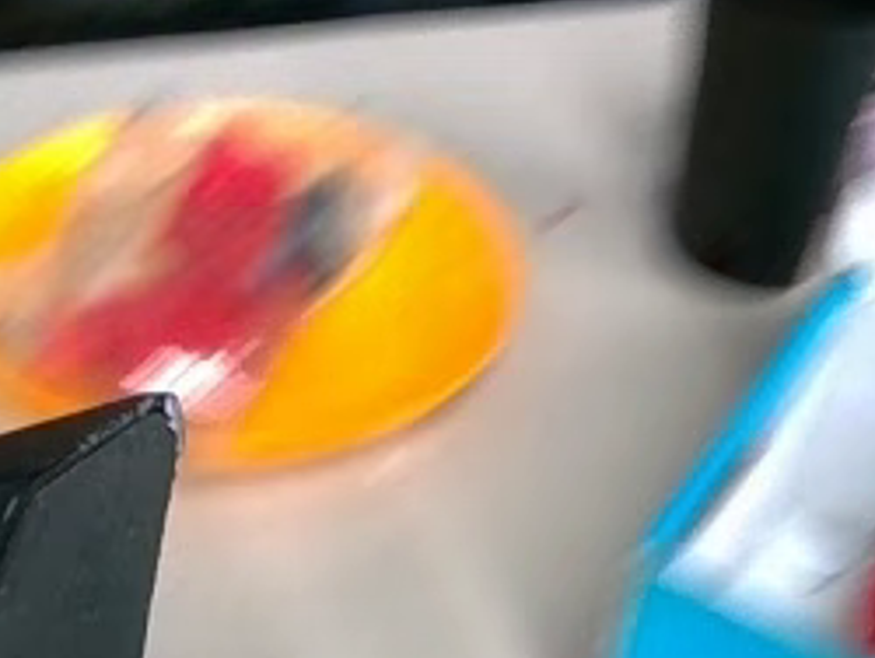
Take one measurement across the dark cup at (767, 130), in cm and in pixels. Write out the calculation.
Real size ~ 4.8 cm
Opposite edges: (692, 117), (843, 143)
Size in pixels = sqrt((843 - 692)**2 + (143 - 117)**2) = 153 px
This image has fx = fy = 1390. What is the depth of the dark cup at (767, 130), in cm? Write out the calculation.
Depth = focal length * real size / size in pixels = 1390 * 4.8 / 153 = 43.6 cm
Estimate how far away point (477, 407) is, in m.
0.412
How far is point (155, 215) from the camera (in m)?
0.400
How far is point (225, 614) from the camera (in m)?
0.341
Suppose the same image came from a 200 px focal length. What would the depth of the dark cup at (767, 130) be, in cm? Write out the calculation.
Depth = focal length * real size / size in pixels = 200 * 4.8 / 153 = 6.3 cm
